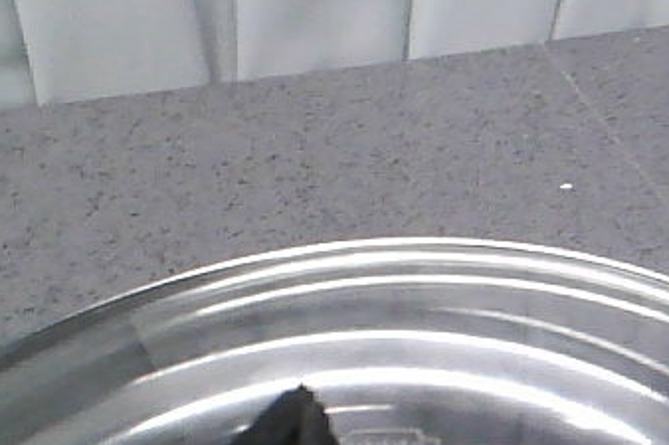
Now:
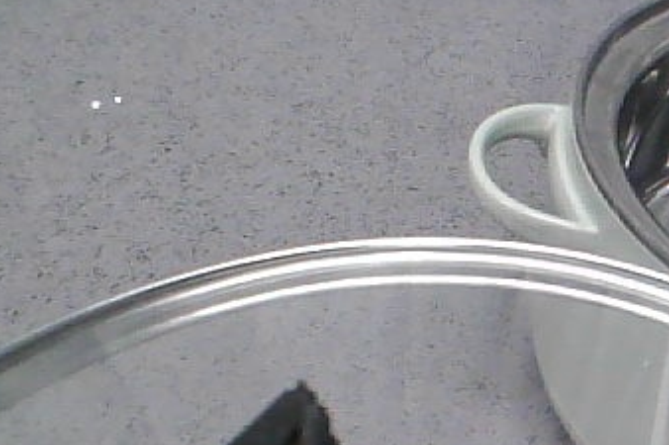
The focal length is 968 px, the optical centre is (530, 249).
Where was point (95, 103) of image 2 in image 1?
out of view
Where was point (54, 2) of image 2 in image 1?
out of view
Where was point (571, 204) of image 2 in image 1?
out of view
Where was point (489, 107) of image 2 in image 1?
out of view
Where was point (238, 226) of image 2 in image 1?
out of view
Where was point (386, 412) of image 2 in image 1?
out of view
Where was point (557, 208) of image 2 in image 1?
out of view
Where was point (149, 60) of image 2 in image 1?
out of view
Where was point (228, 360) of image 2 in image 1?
out of view
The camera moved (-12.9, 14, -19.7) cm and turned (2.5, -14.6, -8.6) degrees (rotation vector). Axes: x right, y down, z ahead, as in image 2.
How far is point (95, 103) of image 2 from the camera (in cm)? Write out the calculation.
Match in image 1: out of view, so can't triangulate
Depth by eye ≈ 54.3 cm
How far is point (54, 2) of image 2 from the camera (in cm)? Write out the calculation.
Match in image 1: out of view, so can't triangulate
Depth by eye ≈ 61.7 cm
